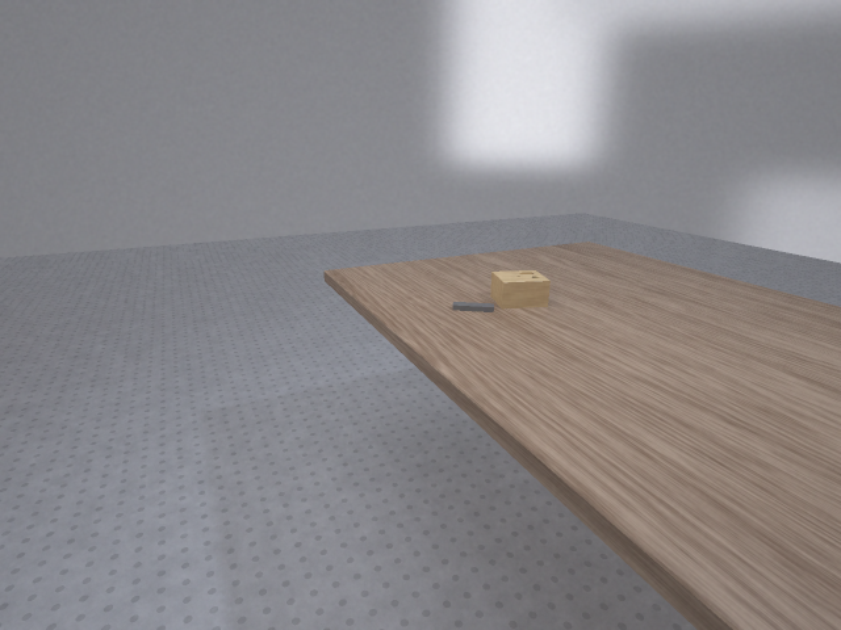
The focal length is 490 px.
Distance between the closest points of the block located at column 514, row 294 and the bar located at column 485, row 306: 0.6 inches
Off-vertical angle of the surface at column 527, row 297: 0°
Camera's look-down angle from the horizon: 20°
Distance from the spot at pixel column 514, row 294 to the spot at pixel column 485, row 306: 2.5 inches
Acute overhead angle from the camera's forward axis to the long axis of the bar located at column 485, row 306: 82°
